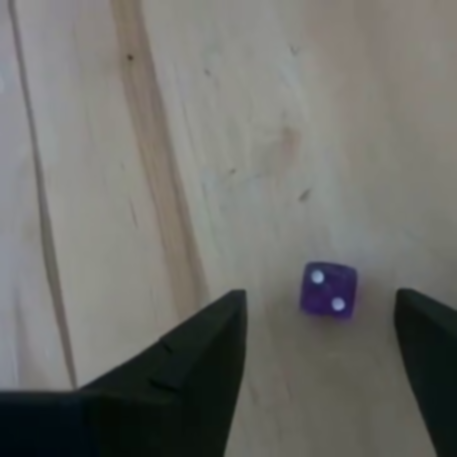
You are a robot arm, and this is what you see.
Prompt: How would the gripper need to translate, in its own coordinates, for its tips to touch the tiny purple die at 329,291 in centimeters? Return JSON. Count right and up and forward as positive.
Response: {"right_cm": 0.0, "up_cm": 0.7, "forward_cm": -0.5}

